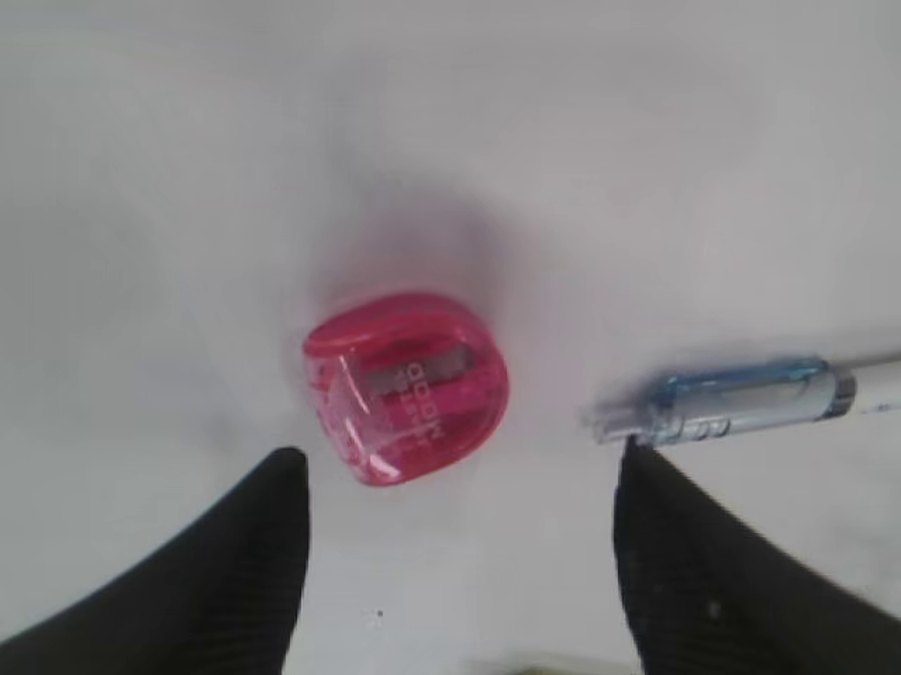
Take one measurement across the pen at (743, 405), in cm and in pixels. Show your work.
True size ≈ 1.5 cm
Endpoints: (738, 364), (747, 430)
Size in pixels = sqrt((747 - 738)^2 + (430 - 364)^2) = 67 px
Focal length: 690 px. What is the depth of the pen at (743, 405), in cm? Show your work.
Distance = focal length * true size / size in pixels = 690 * 1.5 / 67 = 15.4 cm
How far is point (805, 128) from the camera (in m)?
0.15
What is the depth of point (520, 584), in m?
0.18
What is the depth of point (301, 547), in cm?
11.2
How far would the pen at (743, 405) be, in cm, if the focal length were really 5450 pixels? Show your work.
Distance = focal length * true size / size in pixels = 5450 * 1.5 / 67 = 122.0 cm
